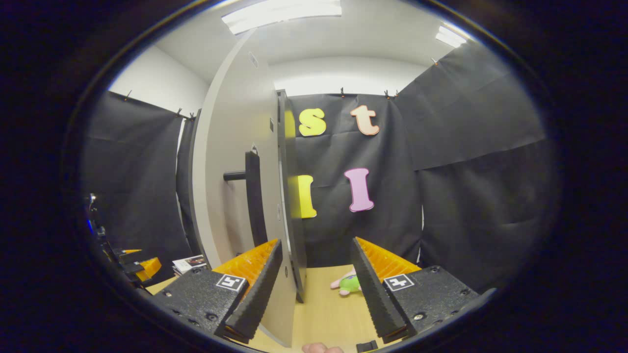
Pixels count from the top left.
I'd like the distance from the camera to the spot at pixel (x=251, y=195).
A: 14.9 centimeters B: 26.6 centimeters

A

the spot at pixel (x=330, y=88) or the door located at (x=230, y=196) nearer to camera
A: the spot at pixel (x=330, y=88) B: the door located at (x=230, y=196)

B

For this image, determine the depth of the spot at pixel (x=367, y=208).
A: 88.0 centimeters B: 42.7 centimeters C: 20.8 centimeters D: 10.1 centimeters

A

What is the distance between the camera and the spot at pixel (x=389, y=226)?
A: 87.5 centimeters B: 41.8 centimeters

A

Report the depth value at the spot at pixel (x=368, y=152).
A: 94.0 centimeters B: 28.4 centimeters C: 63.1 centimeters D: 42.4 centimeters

A

